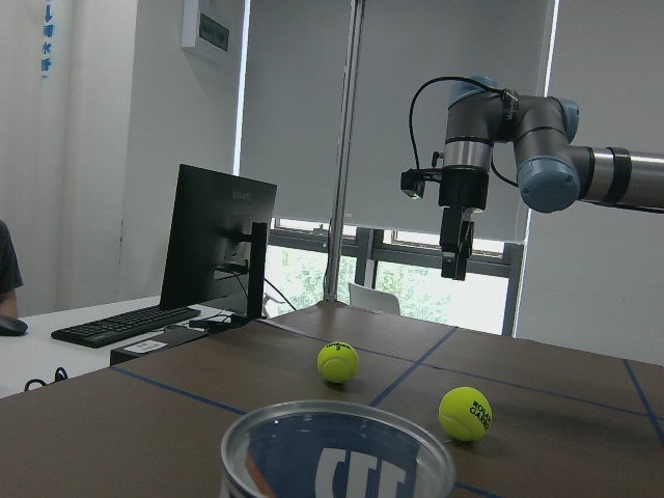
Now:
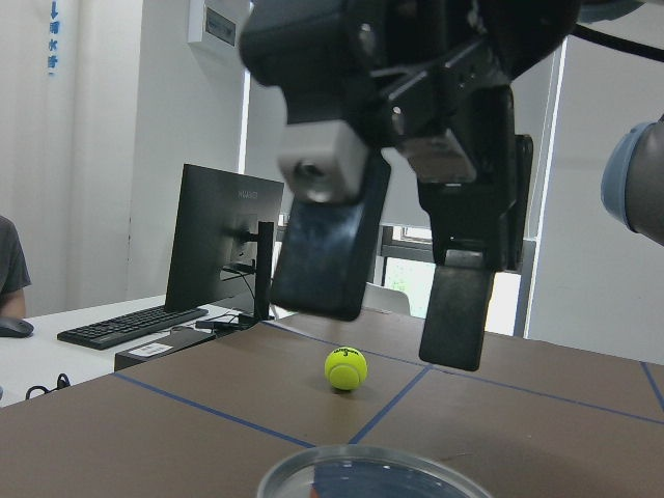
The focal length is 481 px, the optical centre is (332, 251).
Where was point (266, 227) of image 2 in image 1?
[259, 228]
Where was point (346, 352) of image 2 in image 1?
[338, 346]
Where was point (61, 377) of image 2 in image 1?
[59, 370]
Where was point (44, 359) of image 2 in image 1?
[39, 356]
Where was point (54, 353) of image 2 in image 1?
[49, 350]
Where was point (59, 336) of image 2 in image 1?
[53, 335]
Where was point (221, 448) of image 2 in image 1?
[218, 435]
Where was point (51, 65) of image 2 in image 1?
[44, 68]
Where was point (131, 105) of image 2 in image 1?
[124, 108]
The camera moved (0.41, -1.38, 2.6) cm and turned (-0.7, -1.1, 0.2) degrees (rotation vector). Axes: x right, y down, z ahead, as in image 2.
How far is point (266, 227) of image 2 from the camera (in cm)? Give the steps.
In image 1: (259, 228)
Lens distortion: small
Corrected for the turn = (259, 228) rotated by (0.7, 1.1, -0.2) degrees = (268, 222)
Parallax in y = 222 - 227 = -5 px, too small to triangulate
Estimated depth: about 121.7 cm
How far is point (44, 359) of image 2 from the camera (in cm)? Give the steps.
In image 1: (39, 356)
Lens distortion: small
Corrected for the turn = (39, 356) rotated by (0.7, 1.1, -0.2) degrees = (53, 350)
Parallax in x = 53 - 44 = 9 px, too small to triangulate
Estimated depth: about 102.3 cm
